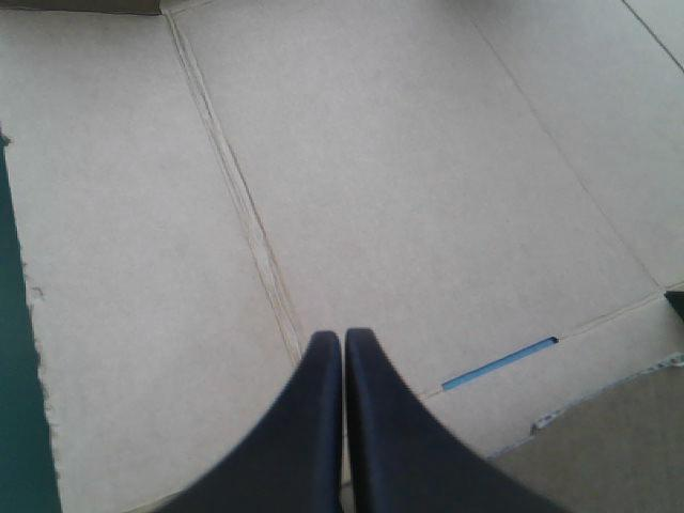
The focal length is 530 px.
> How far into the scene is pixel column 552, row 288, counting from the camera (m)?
0.286 m
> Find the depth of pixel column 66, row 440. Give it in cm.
25.1 cm
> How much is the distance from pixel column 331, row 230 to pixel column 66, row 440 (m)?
0.167 m
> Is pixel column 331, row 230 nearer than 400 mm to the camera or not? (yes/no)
yes
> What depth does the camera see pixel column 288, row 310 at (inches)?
11.0 in
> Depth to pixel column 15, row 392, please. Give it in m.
0.265 m
